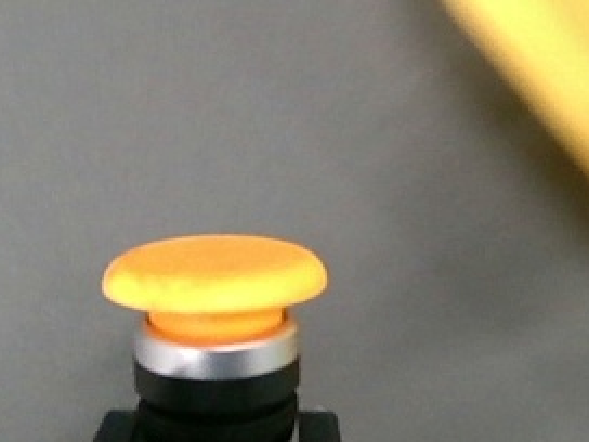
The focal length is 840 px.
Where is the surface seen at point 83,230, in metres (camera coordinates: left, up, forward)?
(0.067, -0.003, 0.263)

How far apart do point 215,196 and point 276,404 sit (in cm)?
12.3

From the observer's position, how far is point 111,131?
0.836ft

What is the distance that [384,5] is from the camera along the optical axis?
246 mm

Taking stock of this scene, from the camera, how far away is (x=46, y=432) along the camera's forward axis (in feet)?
0.92

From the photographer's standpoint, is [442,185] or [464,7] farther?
[442,185]

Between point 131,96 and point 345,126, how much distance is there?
6.6 cm

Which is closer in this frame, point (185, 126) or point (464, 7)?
point (464, 7)

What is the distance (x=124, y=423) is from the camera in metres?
0.15

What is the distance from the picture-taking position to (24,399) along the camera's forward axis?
0.909 feet

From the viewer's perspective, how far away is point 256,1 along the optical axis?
0.805ft

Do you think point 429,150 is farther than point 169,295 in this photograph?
Yes

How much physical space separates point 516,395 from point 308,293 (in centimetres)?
15.3

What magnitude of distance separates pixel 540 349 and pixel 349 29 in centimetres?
11.9

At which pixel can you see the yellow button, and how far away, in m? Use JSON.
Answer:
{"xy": [213, 358], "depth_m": 0.138}

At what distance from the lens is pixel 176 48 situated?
0.817 feet

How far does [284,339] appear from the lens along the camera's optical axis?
146 millimetres

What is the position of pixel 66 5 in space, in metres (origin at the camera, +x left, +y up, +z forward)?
(0.069, 0.065, 0.245)
